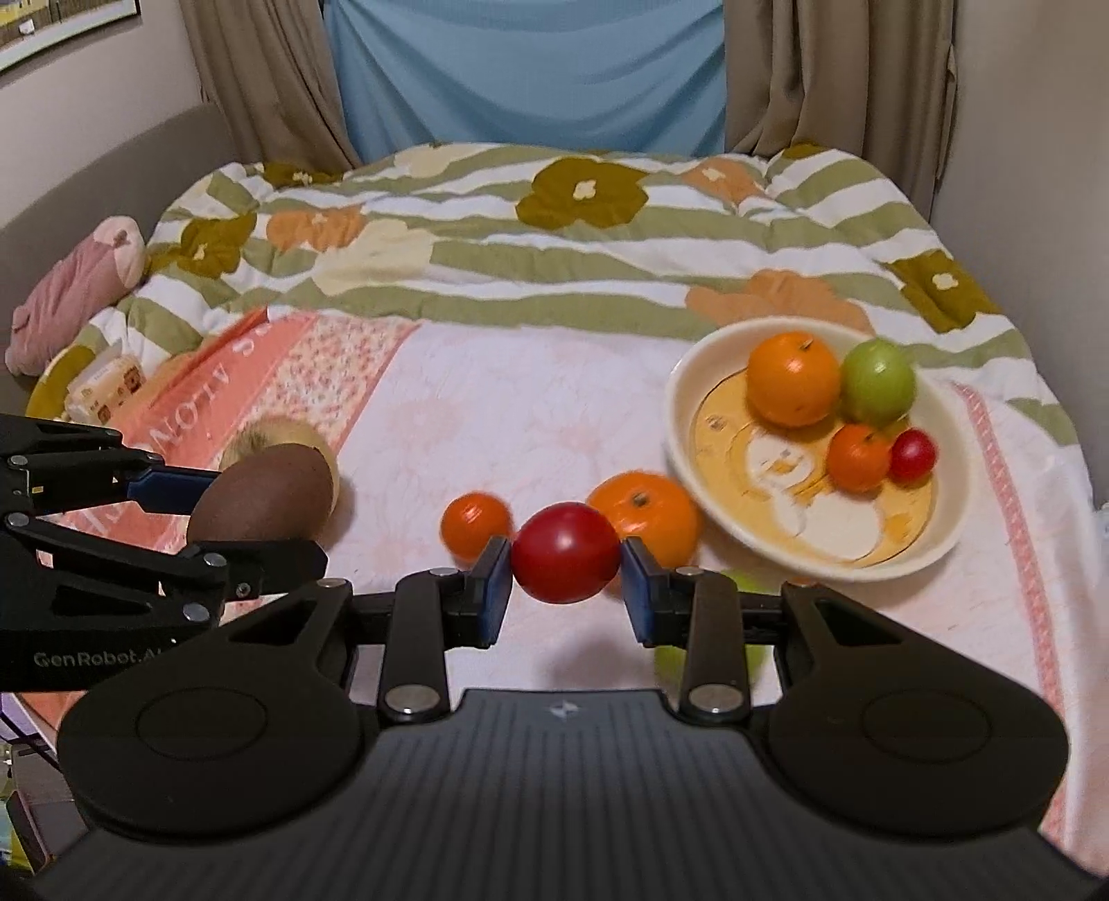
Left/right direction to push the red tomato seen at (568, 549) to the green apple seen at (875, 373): right.
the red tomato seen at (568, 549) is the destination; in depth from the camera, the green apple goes closer
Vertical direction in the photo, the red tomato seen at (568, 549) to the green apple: up.
